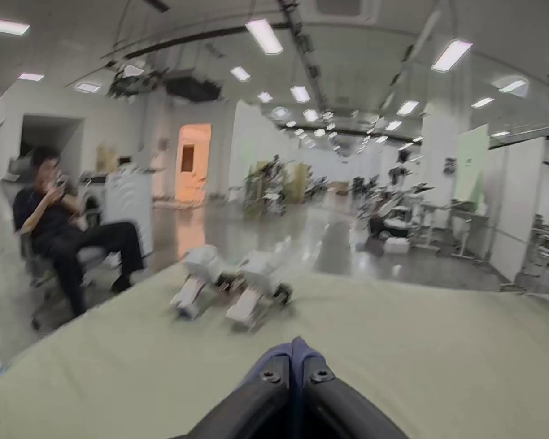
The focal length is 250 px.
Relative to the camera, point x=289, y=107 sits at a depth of 7.42 m.
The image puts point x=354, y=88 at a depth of 6.94 m.
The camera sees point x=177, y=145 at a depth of 7.04 m.
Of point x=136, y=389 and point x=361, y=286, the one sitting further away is point x=361, y=286.
